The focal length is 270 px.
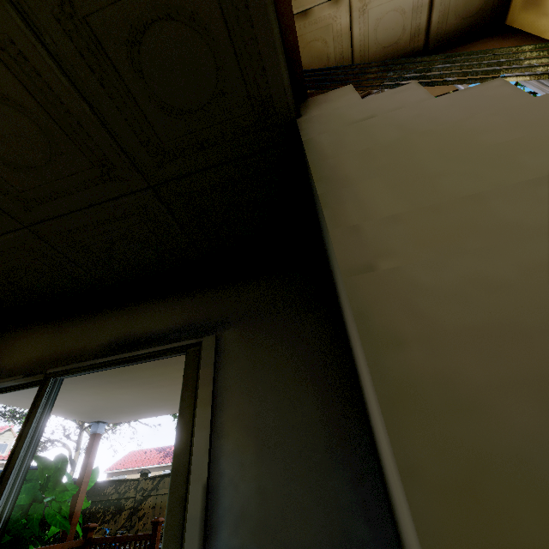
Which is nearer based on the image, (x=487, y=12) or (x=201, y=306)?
(x=201, y=306)

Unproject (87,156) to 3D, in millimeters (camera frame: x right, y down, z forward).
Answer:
(-1082, -681, 1584)

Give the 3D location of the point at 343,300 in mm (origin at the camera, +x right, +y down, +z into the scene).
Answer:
(271, 103, 1079)

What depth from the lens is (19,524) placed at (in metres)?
3.92

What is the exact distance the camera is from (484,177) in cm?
90

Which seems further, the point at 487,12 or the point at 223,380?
the point at 487,12

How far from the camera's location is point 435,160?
1013 mm

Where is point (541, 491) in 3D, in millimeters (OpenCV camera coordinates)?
(455, 369, 468)

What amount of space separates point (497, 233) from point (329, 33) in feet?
13.5

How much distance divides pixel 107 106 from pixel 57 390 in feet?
7.31

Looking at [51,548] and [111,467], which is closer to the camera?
[51,548]

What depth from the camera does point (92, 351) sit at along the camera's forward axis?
7.45ft

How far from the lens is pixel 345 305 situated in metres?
1.04

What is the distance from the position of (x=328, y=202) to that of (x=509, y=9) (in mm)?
4848

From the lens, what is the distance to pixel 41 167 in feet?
5.30

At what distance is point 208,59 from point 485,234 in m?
1.36

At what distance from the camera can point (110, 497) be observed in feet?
31.5

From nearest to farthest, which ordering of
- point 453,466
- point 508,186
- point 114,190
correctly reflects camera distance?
point 453,466, point 508,186, point 114,190

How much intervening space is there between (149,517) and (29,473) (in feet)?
23.2

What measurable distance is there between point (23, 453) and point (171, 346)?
123cm

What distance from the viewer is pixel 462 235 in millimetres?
799

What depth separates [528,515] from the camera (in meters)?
0.46

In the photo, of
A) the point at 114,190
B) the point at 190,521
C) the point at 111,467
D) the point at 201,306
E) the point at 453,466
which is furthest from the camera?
the point at 111,467
